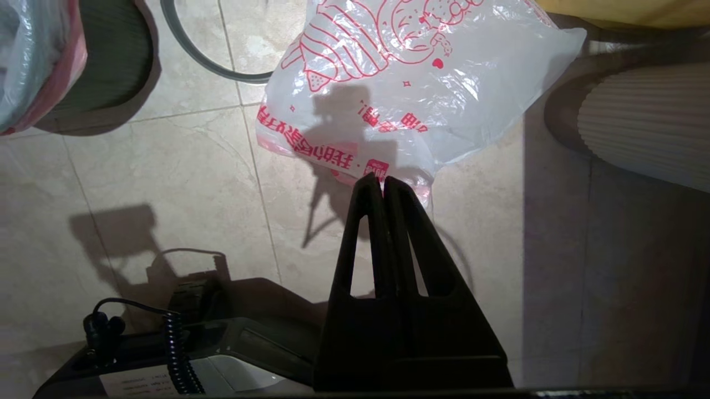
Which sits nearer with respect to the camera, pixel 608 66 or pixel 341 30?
pixel 341 30

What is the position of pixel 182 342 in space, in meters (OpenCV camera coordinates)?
(-0.207, 0.165, 0.420)

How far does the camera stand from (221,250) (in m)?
0.668

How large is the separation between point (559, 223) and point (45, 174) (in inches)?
37.12

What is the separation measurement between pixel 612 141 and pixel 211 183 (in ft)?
2.064

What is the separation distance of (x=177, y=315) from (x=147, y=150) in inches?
12.71

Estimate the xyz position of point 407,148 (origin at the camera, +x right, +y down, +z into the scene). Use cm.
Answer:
(7.7, -8.4, 55.0)

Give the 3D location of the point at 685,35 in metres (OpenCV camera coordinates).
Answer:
(0.554, -0.284, 0.599)

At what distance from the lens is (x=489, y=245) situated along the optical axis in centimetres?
70.1

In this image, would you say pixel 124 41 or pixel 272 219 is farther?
pixel 272 219

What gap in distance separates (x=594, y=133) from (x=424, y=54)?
0.277 meters

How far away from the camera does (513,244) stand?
0.704 meters

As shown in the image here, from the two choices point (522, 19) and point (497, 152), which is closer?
point (522, 19)

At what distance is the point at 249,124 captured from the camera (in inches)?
23.85

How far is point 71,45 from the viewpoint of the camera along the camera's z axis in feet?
1.075

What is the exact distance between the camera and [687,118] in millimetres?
380

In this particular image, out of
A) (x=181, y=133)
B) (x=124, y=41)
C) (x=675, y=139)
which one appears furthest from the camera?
(x=181, y=133)

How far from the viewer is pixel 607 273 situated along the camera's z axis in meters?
0.737

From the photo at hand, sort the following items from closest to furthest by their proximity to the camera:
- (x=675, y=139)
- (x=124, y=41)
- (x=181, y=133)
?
(x=675, y=139) → (x=124, y=41) → (x=181, y=133)

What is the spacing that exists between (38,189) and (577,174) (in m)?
0.973

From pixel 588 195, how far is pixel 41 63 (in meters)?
0.822

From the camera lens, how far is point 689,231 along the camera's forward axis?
0.720m

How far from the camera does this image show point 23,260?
654mm
